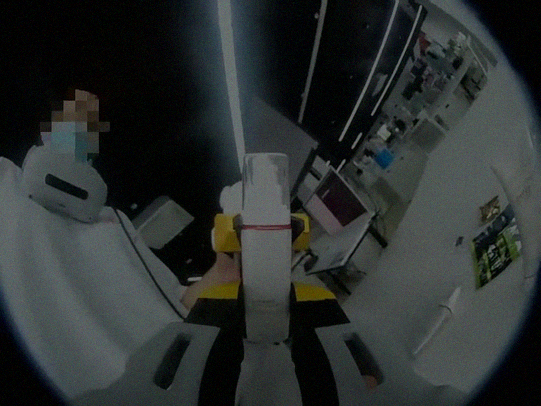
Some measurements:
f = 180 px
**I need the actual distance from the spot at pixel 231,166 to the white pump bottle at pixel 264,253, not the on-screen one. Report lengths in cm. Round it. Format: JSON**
{"answer_cm": 316}

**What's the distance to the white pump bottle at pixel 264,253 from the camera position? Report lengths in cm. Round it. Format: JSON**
{"answer_cm": 10}

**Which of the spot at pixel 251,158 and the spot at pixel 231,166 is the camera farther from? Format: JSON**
{"answer": "spot at pixel 231,166"}

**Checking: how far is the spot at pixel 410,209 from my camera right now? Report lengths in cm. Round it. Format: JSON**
{"answer_cm": 60}

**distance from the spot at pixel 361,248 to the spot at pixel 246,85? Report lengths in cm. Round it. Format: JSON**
{"answer_cm": 254}

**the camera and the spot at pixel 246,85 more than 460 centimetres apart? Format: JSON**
{"answer": false}

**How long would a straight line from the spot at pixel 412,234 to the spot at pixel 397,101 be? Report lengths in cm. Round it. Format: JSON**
{"answer_cm": 531}

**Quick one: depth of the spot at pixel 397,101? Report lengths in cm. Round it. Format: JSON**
{"answer_cm": 343}

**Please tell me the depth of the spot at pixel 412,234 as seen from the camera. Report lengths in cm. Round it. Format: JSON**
{"answer_cm": 44}

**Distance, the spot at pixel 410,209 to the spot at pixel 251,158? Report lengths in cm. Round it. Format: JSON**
{"answer_cm": 80}

